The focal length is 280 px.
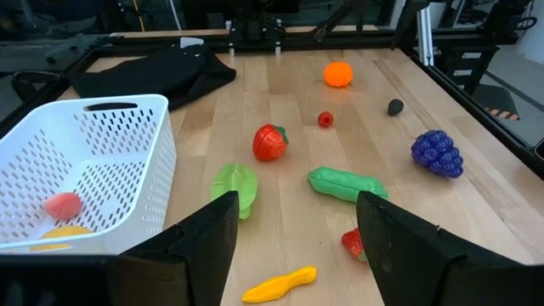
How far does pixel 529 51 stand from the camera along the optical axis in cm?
272.7

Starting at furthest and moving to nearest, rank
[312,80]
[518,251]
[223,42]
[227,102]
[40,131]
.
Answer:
[223,42] → [312,80] → [227,102] → [40,131] → [518,251]

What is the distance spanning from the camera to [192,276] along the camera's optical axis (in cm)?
6.1

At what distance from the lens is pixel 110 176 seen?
34.0cm

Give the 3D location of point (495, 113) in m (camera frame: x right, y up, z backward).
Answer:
(1.636, 0.312, -2.011)

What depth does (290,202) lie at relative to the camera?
31.3cm

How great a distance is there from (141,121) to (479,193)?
419mm

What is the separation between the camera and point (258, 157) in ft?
1.18

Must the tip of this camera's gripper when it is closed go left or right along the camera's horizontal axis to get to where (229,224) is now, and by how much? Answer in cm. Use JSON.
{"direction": "left", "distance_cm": 2.4}

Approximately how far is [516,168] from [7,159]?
22.68 inches

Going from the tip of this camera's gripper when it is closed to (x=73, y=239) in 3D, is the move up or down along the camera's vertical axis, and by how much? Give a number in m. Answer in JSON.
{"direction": "down", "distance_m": 0.036}

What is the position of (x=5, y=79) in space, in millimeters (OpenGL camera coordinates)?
(-2330, 661, -2364)

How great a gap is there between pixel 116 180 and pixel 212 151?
124mm

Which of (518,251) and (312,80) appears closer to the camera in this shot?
(518,251)

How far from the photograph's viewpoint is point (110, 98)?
322 mm

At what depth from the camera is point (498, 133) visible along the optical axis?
409 mm

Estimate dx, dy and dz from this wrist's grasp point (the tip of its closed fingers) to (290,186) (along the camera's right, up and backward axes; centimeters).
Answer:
(0.9, -1.8, -22.1)

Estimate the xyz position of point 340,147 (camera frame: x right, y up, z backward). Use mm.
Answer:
(93, 12, -387)

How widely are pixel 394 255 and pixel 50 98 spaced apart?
598 millimetres

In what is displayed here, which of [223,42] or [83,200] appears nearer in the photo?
[83,200]

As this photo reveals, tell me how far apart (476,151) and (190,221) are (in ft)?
1.42

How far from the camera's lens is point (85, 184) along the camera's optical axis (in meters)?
0.33

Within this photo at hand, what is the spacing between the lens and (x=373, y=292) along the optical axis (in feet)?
0.78

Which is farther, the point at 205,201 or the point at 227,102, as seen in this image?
the point at 227,102

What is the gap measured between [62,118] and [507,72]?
3.35 metres

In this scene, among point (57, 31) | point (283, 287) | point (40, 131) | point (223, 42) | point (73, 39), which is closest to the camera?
point (283, 287)

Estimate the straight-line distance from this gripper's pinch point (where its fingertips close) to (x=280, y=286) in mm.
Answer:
154
